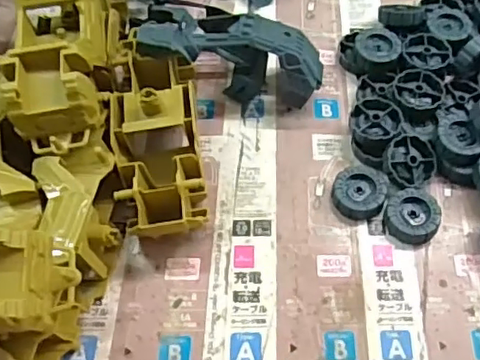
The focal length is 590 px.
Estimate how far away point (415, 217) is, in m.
0.406
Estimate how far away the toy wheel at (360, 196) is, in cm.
42.1
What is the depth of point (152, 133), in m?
0.395
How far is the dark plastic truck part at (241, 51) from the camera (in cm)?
45.1
